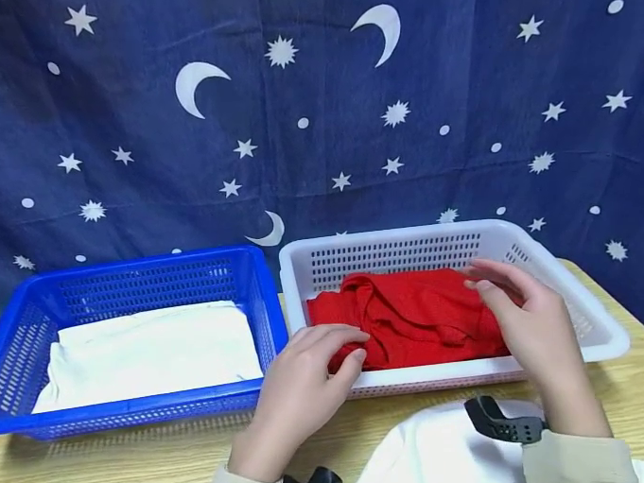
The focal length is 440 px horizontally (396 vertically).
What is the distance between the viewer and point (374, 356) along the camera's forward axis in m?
0.53

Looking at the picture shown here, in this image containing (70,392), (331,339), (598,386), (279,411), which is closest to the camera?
(279,411)

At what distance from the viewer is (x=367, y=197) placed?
0.63 metres

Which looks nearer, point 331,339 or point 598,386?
point 331,339

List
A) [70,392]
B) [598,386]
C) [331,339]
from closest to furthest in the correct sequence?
[331,339], [70,392], [598,386]

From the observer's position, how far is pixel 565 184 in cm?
70.0

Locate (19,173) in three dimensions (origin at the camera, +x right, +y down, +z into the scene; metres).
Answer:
(-0.368, -0.094, 0.498)

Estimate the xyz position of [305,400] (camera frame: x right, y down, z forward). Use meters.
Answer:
(-0.015, 0.152, 0.377)

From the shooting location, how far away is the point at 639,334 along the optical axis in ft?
2.15

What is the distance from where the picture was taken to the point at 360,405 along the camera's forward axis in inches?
20.93

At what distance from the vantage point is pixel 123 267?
23.92 inches

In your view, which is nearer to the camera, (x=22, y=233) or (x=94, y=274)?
(x=22, y=233)

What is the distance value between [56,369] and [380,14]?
60.4 cm

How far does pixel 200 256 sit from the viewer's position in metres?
0.63

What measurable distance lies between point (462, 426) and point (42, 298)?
567 mm

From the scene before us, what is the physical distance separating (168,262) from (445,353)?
1.296ft

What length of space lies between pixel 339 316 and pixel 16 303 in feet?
1.40

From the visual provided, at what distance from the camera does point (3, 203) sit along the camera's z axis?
0.51 m

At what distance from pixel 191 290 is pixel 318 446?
310 mm

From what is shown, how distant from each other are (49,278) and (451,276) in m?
0.56

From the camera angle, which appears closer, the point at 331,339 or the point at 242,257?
the point at 331,339

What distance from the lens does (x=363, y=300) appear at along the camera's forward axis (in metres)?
0.59

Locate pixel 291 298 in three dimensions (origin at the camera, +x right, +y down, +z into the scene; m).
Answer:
(-0.040, 0.081, 0.559)
